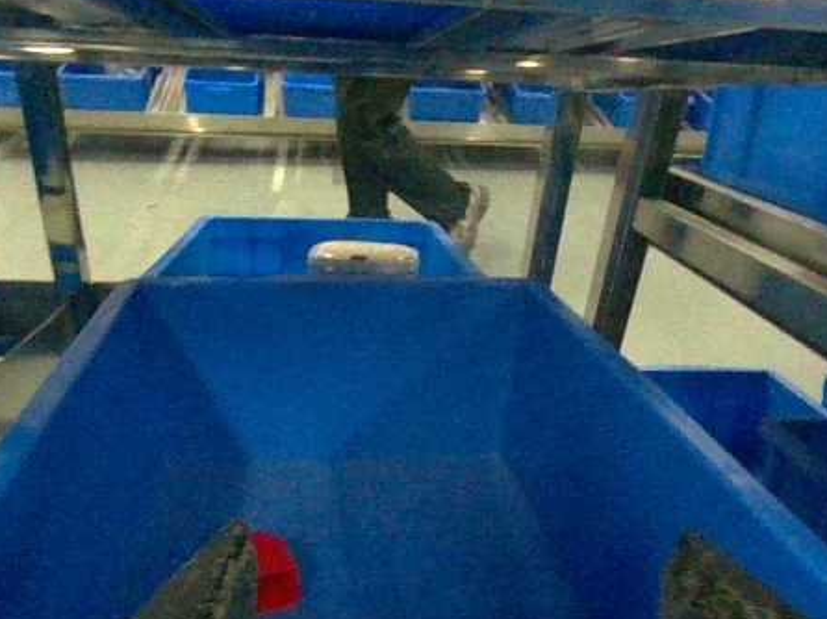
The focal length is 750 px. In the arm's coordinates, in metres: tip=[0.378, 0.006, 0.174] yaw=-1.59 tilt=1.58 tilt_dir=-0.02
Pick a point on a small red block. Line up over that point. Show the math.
Small red block: at (273, 571)
Where the gripper would land: below the image
Gap right in the image ≈ -0.075 m
Gap up in the image ≈ 0.285 m
Image right, in the arm's axes = (cos(yaw), sin(yaw)) = (cos(-1.59), sin(-1.59)) = (-0.019, -1.000)
Image up, in the arm's axes = (-sin(yaw), cos(yaw)) = (1.000, -0.019)
Move = gap right · image right + gap up · image up = -0.075 · (-0.019, -1.000) + 0.285 · (1.000, -0.019) = (0.286, 0.070) m
New position = tip + move = (0.378, 0.006) + (0.286, 0.070) = (0.664, 0.076) m
Distance to move = √(0.286² + 0.070²) = 0.294 m
Lined up before the move (within 0.02 m)? 0.294 ≥ 0.02, so no
